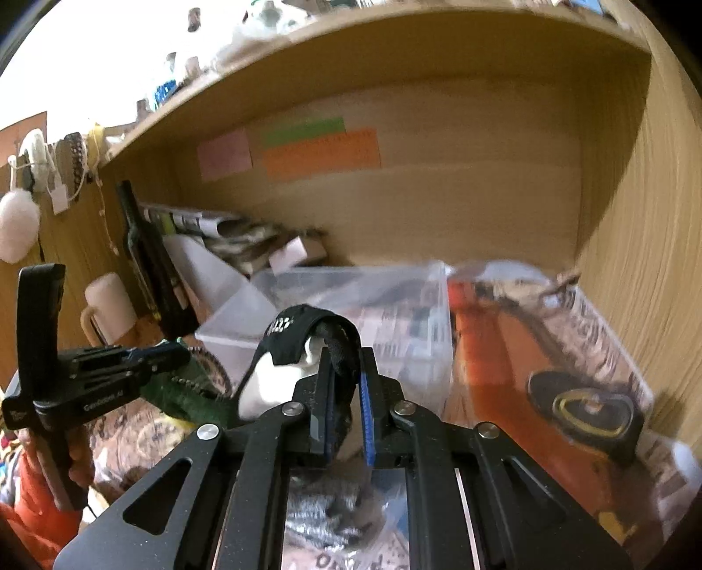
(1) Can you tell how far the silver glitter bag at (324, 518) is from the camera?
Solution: 12.5 cm.
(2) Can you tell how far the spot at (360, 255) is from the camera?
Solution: 46.4 cm.
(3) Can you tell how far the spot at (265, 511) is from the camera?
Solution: 4.0 cm.
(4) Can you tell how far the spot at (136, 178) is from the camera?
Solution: 40.3 cm.
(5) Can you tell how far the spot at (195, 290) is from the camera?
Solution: 39.9 cm.
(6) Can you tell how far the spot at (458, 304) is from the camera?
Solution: 39.1 cm.
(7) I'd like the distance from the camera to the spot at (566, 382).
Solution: 20.5 cm.
